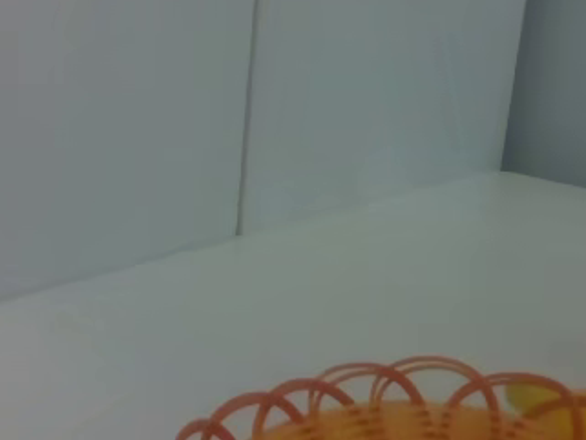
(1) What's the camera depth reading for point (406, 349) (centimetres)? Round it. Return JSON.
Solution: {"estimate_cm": 55}
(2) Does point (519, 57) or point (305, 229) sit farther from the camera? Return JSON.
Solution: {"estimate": "point (519, 57)"}
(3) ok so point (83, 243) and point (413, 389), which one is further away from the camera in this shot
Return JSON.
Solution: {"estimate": "point (83, 243)"}
